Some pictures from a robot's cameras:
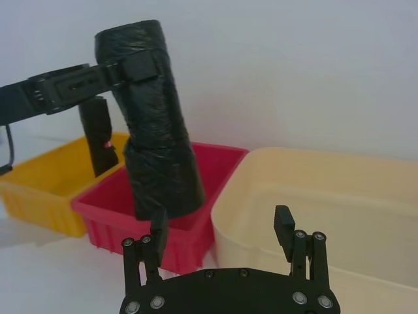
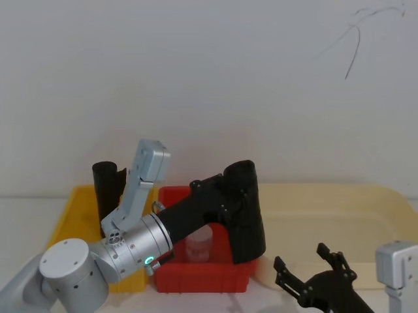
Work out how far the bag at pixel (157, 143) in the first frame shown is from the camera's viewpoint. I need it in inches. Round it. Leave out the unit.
8
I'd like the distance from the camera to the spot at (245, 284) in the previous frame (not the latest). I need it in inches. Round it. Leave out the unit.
4
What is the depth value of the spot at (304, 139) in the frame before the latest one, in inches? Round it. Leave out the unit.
19
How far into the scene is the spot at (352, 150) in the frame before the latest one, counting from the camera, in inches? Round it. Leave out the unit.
18
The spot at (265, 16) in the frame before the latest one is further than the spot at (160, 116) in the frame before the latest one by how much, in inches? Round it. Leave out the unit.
9
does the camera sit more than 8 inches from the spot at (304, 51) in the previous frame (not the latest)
yes
